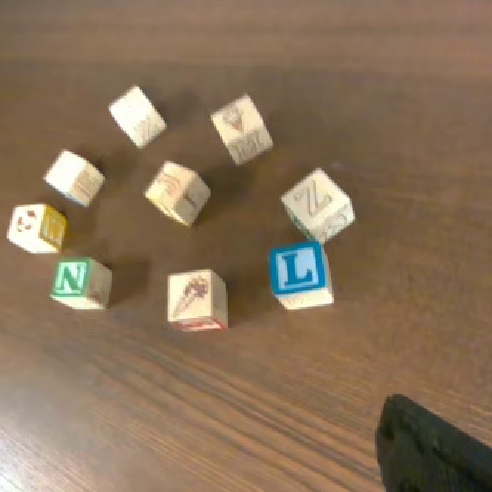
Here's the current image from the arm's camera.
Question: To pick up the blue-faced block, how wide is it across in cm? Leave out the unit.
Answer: 3.2

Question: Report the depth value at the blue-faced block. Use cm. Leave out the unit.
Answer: 27.7

